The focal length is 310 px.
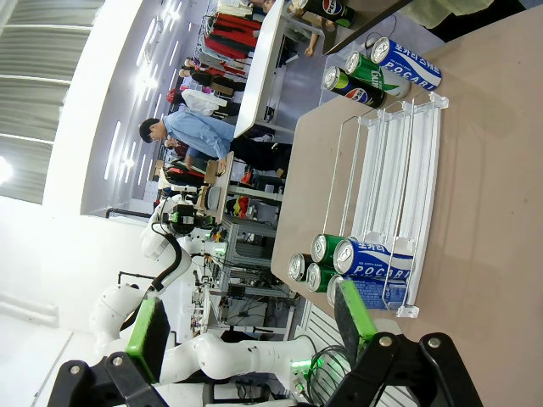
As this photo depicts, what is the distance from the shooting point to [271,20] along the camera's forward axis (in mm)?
1972

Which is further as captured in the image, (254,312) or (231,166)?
(254,312)

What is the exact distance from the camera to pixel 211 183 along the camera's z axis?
8.638 feet

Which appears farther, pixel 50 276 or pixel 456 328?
pixel 50 276

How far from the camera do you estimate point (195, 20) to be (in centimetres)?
504.1

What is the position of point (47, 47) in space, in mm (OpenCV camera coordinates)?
(-2897, -2080, 2815)

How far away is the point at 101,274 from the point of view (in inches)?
133.29

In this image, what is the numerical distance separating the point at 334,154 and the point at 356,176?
140 mm

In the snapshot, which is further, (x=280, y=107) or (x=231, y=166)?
(x=280, y=107)

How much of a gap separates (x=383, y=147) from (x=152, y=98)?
5057 millimetres

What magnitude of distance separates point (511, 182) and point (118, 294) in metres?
0.99

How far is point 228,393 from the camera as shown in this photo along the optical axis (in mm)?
3270

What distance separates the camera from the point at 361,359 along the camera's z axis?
8.7 centimetres

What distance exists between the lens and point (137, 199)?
5224 millimetres

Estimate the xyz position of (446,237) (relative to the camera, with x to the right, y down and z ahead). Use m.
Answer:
(0.275, 0.045, 0.435)

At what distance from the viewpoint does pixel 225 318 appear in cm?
324.1

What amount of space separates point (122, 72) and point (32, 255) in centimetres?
264.5

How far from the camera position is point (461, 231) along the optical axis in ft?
1.34

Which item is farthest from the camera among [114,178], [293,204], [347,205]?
[114,178]

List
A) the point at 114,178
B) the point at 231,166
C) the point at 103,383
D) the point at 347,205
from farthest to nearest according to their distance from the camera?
1. the point at 114,178
2. the point at 231,166
3. the point at 347,205
4. the point at 103,383

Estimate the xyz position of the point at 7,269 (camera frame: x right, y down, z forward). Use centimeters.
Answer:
(-344.8, 77.5, 290.0)

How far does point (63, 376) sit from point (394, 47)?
0.57 meters

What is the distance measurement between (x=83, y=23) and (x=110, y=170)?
2.13 meters
